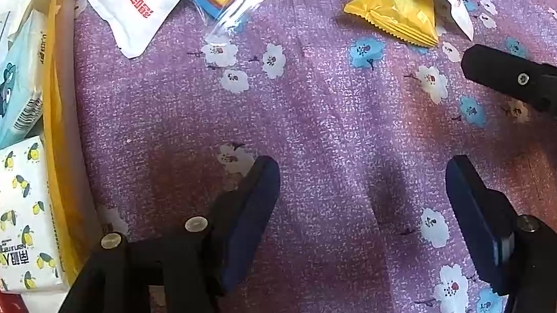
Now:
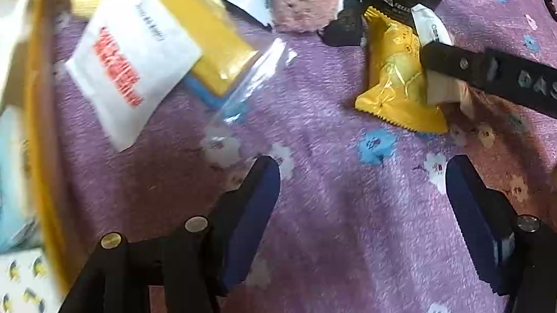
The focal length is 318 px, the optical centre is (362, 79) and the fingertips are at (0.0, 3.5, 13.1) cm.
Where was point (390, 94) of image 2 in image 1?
[377, 3]
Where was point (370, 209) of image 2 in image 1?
[360, 110]
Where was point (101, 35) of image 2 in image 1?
out of view
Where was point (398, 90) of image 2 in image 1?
out of view
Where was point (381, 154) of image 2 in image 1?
[371, 59]
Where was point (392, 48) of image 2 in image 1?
out of view
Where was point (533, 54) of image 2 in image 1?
out of view
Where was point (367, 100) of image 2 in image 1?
[355, 7]
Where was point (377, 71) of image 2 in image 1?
out of view
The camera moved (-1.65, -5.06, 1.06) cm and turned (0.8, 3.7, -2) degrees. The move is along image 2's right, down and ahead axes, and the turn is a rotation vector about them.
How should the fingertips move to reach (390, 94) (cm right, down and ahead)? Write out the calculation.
Match in image 1: (377, 3)
Lens distortion: small
Without the rotation = (377, 3) rotated by (-0.8, -3.7, 2) degrees = (359, 8)
Shift in y = 8 - 94 = -86 px
Pixels from centre = 8 - 79 = -71 px
Depth = (focal length * move down - pixels from centre * move ahead) / shift = (318 * (-5.06) - (-71) * 1.06) / (-86) = (-1609.08 - (-75.26)) / (-86) = -1533.82 / (-86) = 17.8 cm
Right of the camera = (x - centre x) * depth / focal length = (390 - 362) * 17.8 / 318 = 1.6 cm
Down from the camera = (y - centre y) * depth / focal length = (94 - 79) * 17.8 / 318 = 0.8 cm
Offset = (right, down, depth) - fingertips = (1.6, 0.8, 17.8) - (0.0, 3.5, 13.1) = (1.6, -2.7, 4.7) cm
Is that point where the fingertips would close? no
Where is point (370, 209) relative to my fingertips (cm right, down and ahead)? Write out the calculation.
Match in image 1: (360, 110)
Lens distortion: too large to triangulate
Depth by eye: about 15.5 cm
Right of the camera: about 0.4 cm
Down from the camera: about 6.8 cm
Offset = (right, down, depth) - fingertips = (0.4, 6.8, 15.5) - (0.0, 3.5, 13.1) = (0.4, 3.3, 2.4) cm
Is that point where the fingertips would close? no
